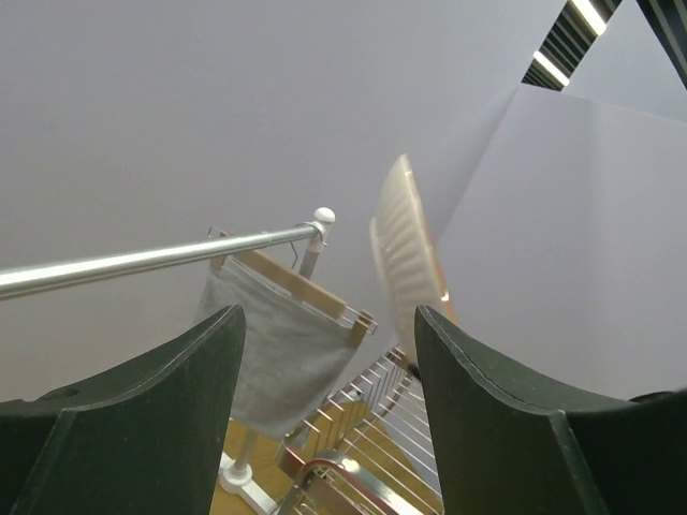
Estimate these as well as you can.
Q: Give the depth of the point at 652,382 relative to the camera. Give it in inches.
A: Its depth is about 29.9 in.
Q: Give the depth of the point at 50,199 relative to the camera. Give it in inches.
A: Its depth is about 23.3 in.
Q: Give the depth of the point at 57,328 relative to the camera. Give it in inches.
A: Its depth is about 27.3 in.
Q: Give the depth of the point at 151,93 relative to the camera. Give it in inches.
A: Its depth is about 23.4 in.
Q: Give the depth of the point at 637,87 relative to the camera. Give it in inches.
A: Its depth is about 43.4 in.
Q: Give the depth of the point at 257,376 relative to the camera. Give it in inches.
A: Its depth is about 25.7 in.
